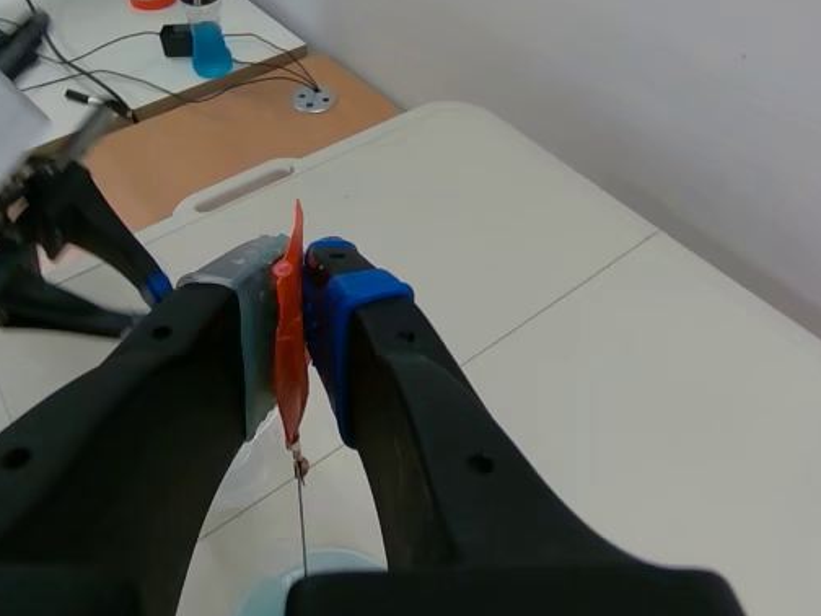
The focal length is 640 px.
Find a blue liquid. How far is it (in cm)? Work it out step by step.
Location: (212, 59)
Endpoints: (212, 22), (212, 77)
Span in pixels = 77 - 22 = 55 px
Physical span ≈ 9.2 cm
Depth = focal length × physical span / span in pixels = 640 × 9.2 / 55 = 107.1 cm
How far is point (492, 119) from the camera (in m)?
0.69
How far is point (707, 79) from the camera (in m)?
0.62
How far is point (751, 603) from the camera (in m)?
0.38
